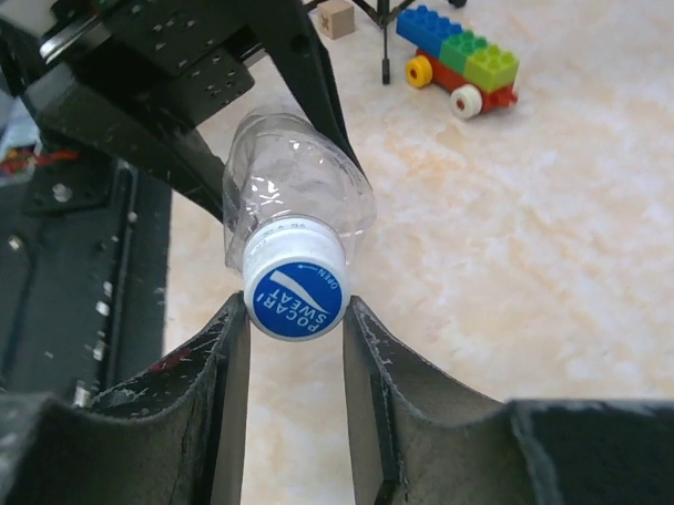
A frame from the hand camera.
relative to the cap located at (294, 253), is the toy brick car left or right in the picture? Right
With the bottle as the goal, is the required motion of the toy brick car to the left or to the right in the image? Left
The toy brick car won't move. To reach it, does the cap located at (294, 253) go up or down in the image? Up
